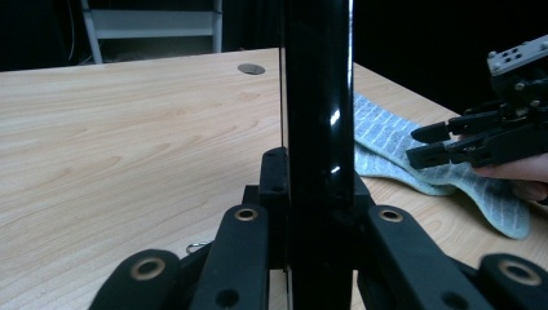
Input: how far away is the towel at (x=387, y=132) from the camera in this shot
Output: Roughly 348 mm.
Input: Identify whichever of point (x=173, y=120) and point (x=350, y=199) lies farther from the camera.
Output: Point (x=173, y=120).
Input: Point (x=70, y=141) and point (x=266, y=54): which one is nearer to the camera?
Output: Point (x=70, y=141).
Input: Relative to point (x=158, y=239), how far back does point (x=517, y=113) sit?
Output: Roughly 40 mm.
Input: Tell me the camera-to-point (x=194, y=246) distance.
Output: Roughly 215 mm.
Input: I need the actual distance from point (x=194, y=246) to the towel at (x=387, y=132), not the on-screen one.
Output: Roughly 261 mm.
